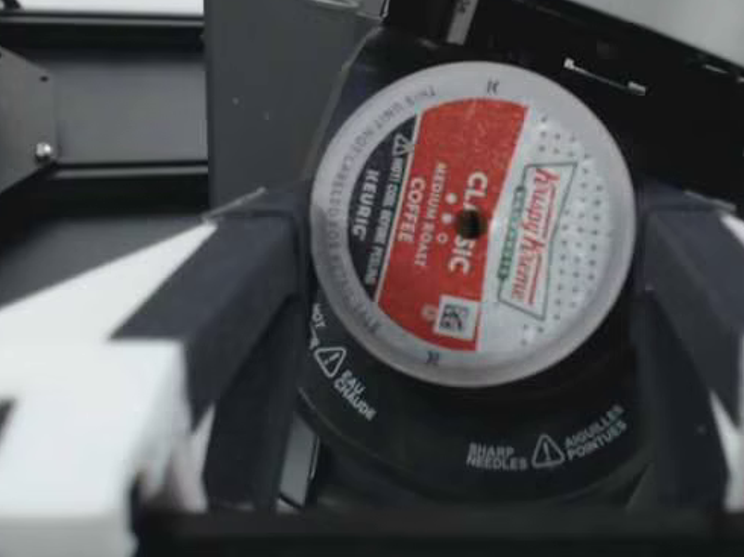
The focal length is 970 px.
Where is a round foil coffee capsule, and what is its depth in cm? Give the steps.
Position in the image: (474, 196)
Edges: (473, 62), (473, 386)
Apparent span = 386 - 62 = 324 px
Actual span ≈ 3.8 cm
Depth = focal length · actual span / apparent span = 970 · 3.8 / 324 = 11.4 cm
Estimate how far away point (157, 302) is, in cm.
7.7
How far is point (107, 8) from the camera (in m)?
0.705
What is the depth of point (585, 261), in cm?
11.2
